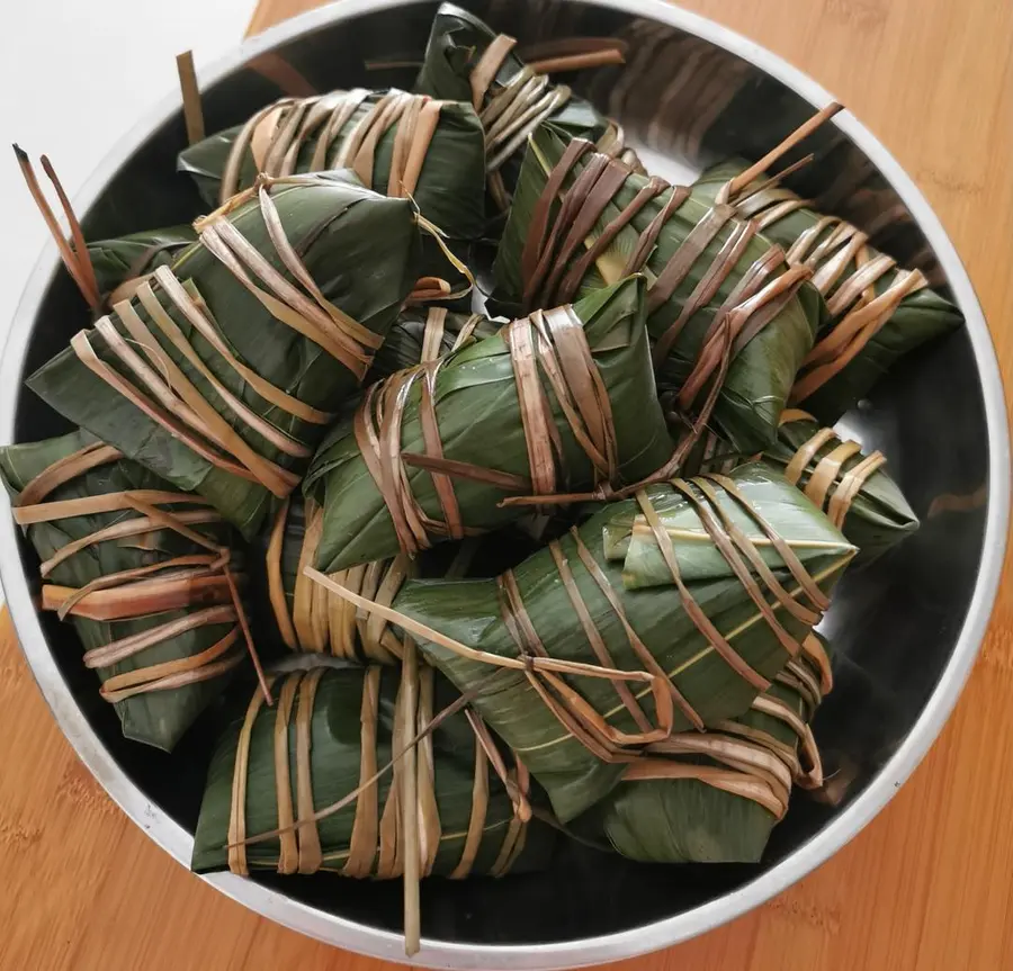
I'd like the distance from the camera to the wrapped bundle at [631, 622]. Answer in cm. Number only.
37.4
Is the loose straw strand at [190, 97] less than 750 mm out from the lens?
Yes.
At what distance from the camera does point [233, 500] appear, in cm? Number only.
40.1
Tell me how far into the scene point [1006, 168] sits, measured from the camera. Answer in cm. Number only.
50.7
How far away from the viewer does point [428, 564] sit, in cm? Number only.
42.6
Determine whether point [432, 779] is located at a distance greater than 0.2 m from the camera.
Yes.
